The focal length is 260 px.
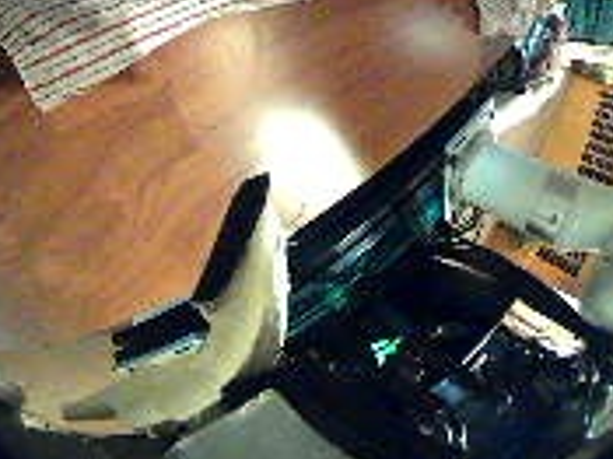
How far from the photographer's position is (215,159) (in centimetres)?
10.7

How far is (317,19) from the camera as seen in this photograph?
84 mm

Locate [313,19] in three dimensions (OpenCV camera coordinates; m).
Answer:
(0.003, -0.082, 0.083)

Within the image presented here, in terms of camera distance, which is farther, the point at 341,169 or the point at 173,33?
the point at 341,169

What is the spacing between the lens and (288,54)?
3.53 inches

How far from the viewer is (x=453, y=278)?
17.15 inches

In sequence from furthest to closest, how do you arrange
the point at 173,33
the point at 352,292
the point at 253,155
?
the point at 352,292 > the point at 253,155 > the point at 173,33

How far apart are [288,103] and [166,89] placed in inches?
2.04

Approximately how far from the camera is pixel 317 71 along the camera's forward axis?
10.1cm

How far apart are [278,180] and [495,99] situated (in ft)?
2.49

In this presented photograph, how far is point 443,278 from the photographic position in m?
0.45

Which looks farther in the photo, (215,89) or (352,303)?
(352,303)

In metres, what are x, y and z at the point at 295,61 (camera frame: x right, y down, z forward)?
(-0.004, -0.067, 0.093)

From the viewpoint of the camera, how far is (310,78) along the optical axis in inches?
4.02

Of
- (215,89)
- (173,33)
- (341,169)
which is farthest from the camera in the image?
(341,169)

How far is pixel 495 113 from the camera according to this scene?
599 mm

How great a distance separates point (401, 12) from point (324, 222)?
0.24 m

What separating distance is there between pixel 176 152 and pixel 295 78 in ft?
0.19

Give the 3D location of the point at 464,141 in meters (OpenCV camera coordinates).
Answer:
(0.210, -0.094, 0.313)

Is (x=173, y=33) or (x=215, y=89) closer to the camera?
(x=173, y=33)

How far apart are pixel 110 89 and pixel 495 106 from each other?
0.82 metres

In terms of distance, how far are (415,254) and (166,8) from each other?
45.0cm

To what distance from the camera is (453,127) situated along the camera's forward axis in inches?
12.04
